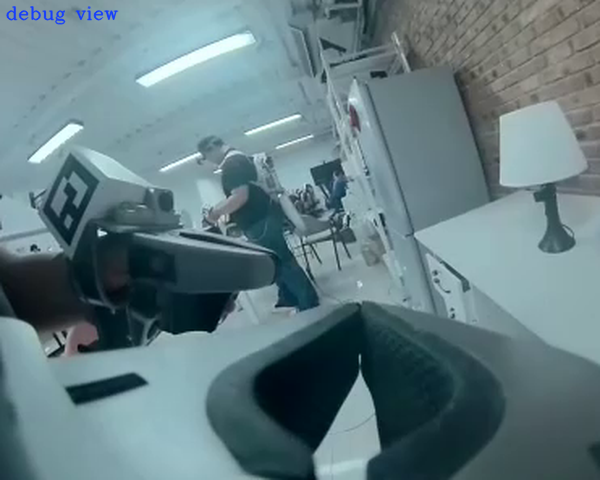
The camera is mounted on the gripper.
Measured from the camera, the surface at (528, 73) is 50.8 cm away.
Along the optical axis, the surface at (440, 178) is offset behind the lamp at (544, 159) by 74.4 cm.
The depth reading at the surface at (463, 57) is 82.4 cm.
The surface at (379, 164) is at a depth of 119.1 cm.
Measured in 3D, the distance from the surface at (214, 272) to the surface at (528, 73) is 112.9 cm.
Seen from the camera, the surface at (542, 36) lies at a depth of 36.2 cm.
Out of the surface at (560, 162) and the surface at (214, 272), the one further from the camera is the surface at (560, 162).
